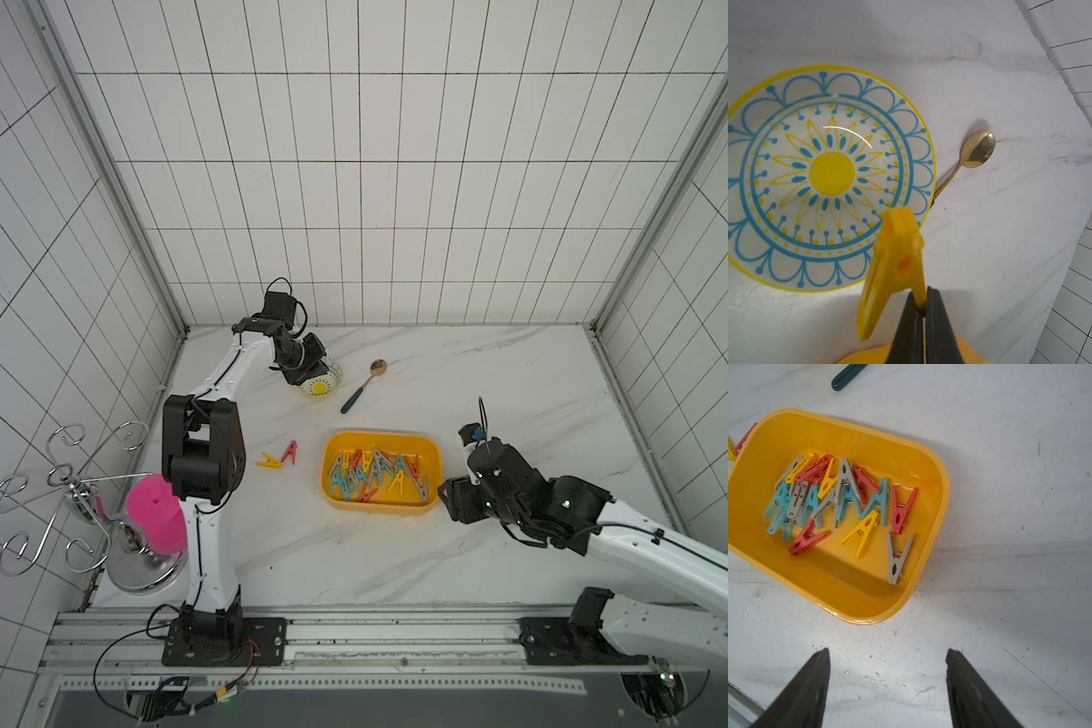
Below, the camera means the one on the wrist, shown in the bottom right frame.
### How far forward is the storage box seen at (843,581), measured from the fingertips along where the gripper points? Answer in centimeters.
14.2 centimeters

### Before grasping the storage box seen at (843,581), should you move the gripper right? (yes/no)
No

